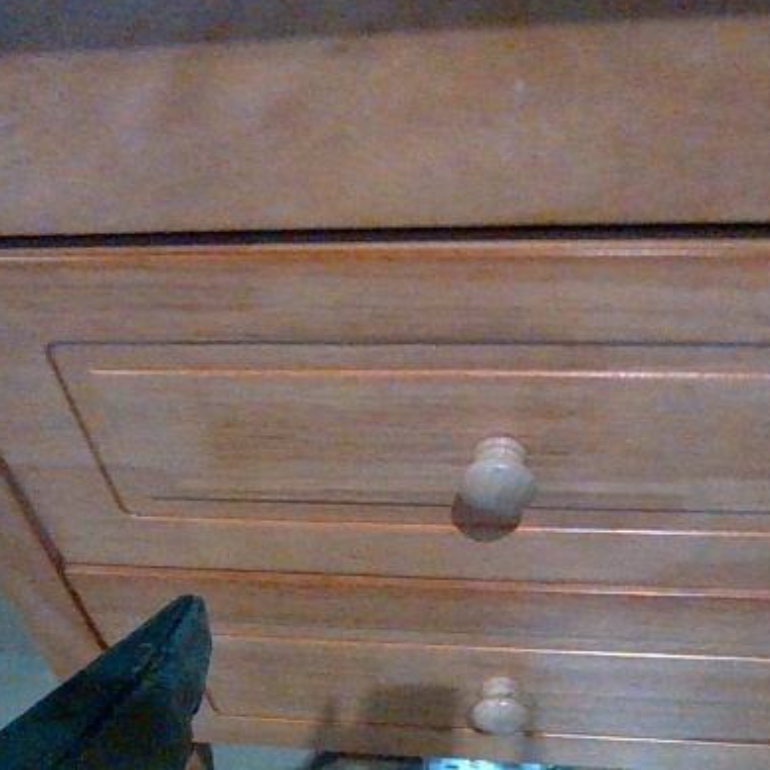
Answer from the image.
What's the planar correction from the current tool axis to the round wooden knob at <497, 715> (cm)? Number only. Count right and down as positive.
[1.3, 21.2]
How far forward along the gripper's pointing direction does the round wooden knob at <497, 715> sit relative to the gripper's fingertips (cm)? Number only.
17.9
